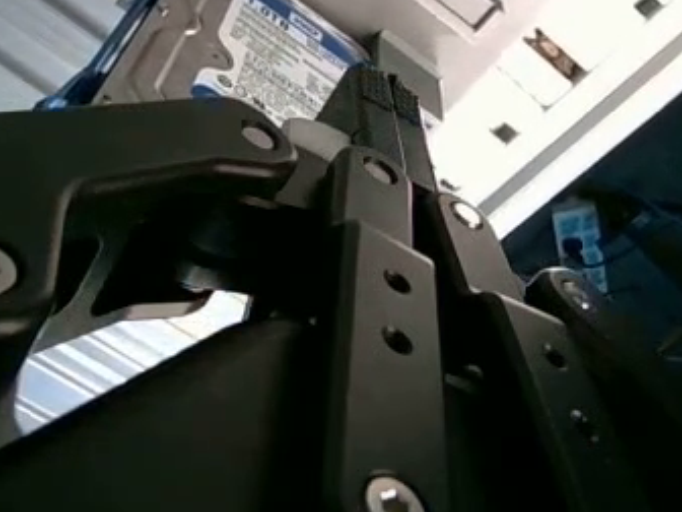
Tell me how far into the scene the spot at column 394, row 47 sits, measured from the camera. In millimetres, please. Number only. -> 327
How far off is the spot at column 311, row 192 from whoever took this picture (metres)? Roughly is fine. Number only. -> 0.12
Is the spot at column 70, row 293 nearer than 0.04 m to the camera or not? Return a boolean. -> False
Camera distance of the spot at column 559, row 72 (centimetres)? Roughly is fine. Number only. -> 34
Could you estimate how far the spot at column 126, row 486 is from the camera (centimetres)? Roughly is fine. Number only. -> 7
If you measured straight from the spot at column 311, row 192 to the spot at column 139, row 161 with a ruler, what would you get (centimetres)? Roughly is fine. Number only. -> 3
